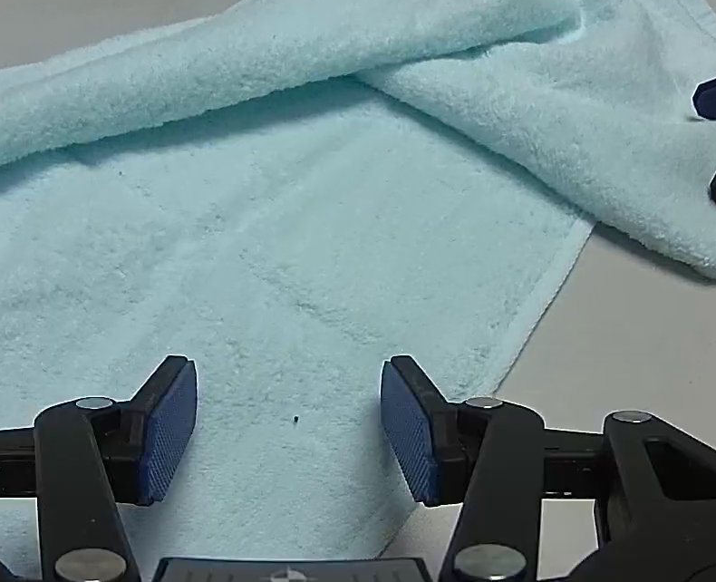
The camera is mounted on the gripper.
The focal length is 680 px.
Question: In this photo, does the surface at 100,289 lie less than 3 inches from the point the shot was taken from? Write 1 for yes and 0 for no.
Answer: 0

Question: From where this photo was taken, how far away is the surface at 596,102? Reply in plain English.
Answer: The estimated depth of the surface at 596,102 from the camera is 10.2 inches.

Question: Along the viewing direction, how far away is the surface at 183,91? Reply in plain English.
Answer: The camera sees the surface at 183,91 at a depth of 8.8 inches.

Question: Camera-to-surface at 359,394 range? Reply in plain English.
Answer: The distance from the camera to the surface at 359,394 comes out to 7.2 inches.

